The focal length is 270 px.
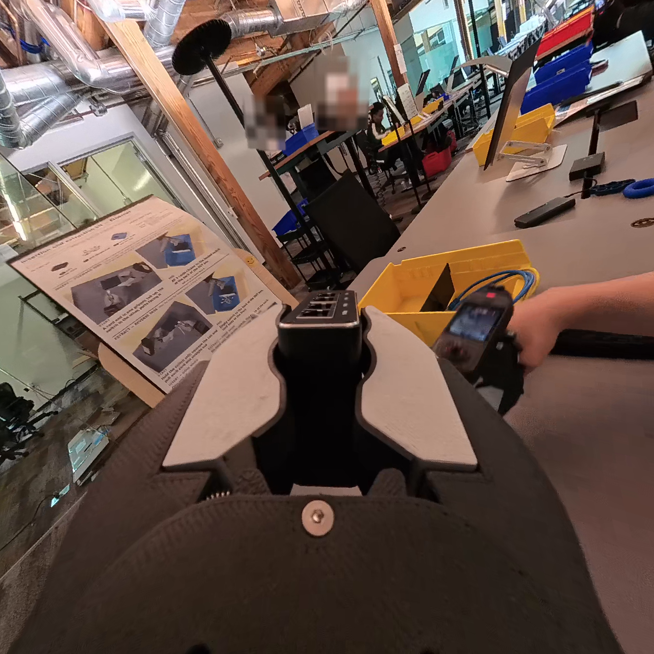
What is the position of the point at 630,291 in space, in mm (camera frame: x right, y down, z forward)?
(294, -34, 266)

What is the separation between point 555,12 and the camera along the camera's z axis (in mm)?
3748

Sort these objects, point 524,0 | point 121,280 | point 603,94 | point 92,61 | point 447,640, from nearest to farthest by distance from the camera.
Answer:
point 447,640
point 121,280
point 603,94
point 92,61
point 524,0

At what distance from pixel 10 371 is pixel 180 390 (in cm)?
671.1

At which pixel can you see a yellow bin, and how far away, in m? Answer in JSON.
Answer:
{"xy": [400, 297], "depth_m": 0.729}

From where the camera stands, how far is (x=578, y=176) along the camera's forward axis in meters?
0.84

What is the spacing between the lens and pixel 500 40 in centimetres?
462.9

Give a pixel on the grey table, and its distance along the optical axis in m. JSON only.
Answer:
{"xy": [580, 460], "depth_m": 0.310}

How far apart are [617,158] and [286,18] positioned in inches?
190.46

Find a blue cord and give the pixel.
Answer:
(502, 279)

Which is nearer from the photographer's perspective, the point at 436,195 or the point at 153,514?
the point at 153,514

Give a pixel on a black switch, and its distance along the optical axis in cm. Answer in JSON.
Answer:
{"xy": [320, 357], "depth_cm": 9.1}

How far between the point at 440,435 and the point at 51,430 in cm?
584.6

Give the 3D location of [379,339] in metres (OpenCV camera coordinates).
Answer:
(0.020, 0.005, 0.102)

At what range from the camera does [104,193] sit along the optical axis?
407.5cm

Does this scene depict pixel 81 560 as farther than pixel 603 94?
No

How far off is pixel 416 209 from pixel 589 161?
275.7 centimetres

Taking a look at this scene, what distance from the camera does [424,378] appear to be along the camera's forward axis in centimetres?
8.5

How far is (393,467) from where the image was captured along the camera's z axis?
0.218 feet

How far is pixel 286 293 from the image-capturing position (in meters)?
0.62

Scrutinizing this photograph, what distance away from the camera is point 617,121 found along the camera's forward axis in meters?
1.00
